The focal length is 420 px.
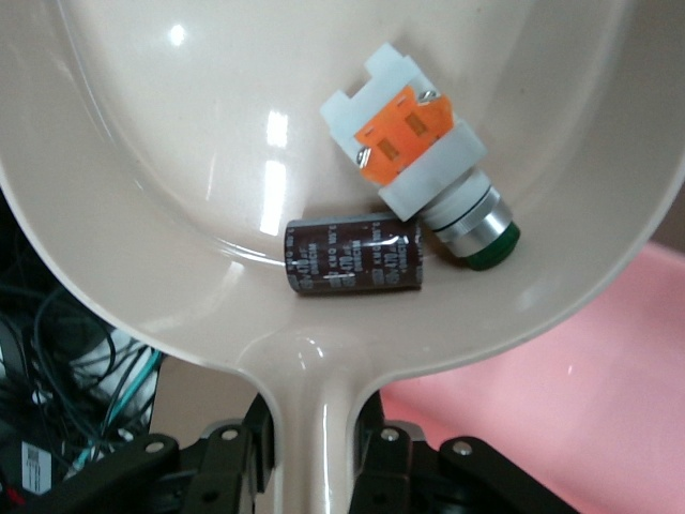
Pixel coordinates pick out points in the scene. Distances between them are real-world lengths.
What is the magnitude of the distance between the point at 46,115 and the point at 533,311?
0.187 metres

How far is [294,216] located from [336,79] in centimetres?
6.0

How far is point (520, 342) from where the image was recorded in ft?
0.437

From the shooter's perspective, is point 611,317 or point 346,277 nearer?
point 346,277

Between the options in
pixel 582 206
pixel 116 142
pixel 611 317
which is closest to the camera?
pixel 582 206

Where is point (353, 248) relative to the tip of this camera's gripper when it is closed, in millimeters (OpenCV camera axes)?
(14, -67, 5)

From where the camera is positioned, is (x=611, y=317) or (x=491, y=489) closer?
(x=491, y=489)

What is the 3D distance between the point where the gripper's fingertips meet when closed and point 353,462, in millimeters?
39

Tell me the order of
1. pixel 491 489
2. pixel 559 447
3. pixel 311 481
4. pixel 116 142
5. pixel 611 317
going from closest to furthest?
pixel 491 489
pixel 311 481
pixel 116 142
pixel 611 317
pixel 559 447

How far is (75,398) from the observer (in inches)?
20.08

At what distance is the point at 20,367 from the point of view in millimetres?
500

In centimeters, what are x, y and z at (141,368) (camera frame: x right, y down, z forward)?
(-24.7, 13.0, 49.9)

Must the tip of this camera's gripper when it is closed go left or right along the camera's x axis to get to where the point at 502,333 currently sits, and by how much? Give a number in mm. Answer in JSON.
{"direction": "right", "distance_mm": 63}

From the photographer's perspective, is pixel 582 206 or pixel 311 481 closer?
pixel 311 481

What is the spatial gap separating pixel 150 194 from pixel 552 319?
0.165m

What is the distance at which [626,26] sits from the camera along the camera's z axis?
140mm

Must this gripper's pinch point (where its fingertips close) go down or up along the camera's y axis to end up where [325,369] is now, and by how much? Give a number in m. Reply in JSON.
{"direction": "up", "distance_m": 0.024}

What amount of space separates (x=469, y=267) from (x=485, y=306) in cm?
2.4

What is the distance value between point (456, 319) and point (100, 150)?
157 mm

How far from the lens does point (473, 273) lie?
0.168m

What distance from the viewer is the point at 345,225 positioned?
17.1 centimetres

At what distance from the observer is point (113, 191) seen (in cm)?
16.9

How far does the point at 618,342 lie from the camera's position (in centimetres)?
34.7

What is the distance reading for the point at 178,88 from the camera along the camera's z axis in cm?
17.0

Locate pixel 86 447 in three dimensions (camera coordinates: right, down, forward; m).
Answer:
(-0.328, 0.234, 0.519)

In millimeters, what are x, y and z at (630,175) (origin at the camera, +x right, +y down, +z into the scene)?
(94, -29, 136)

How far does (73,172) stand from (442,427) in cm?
37.6
